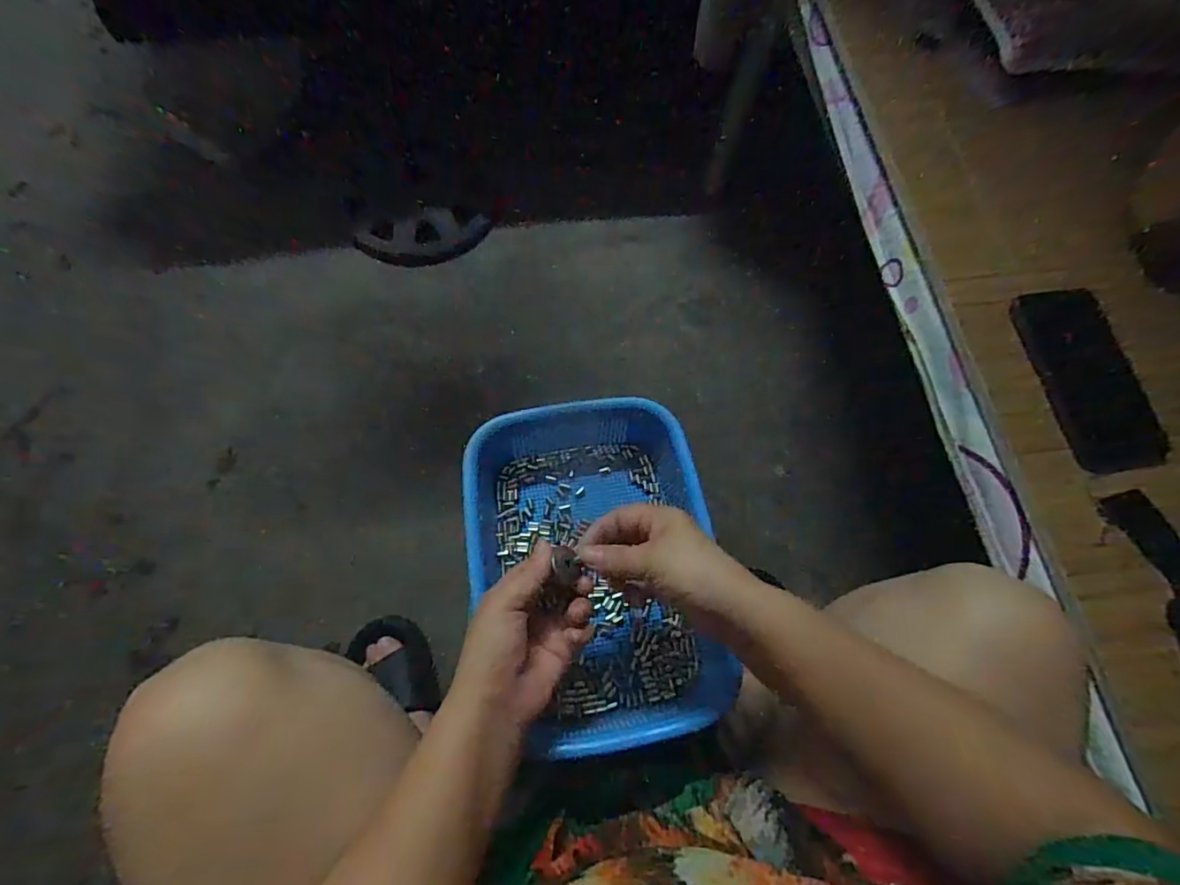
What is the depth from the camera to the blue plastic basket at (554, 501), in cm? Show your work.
Edges: (558, 403), (628, 751)
Real size parallel to the image plane ~ 32.4 cm
Size in pixels = sqrt((628 - 558)**2 + (751 - 403)**2) = 355 px
Focal length ~ 540 px
Depth = focal length * real size / size in pixels = 540 * 32.4 / 355 = 49.3 cm
